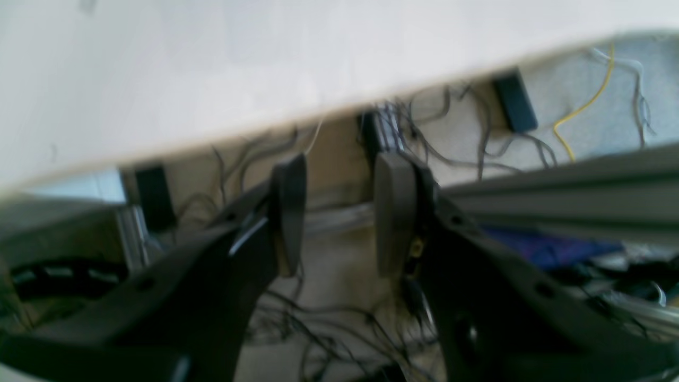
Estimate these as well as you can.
Could you tell me how far apart the spot at pixel (199,182) and the spot at pixel (188,17) really are in centimeters? Reply in plain English.

About 78.9 centimeters, straight-line.

More than 10 centimeters between the camera and the spot at pixel (172,50)? (yes/no)

yes

Where along the depth axis is the spot at pixel (334,94), counting from the camera in centimeters? Reply in plain English.

Around 16.2 centimeters.

Which is nearer to the camera, would you say: the spot at pixel (614,57) or the spot at pixel (645,191)? Reply in plain English.

It's the spot at pixel (645,191).

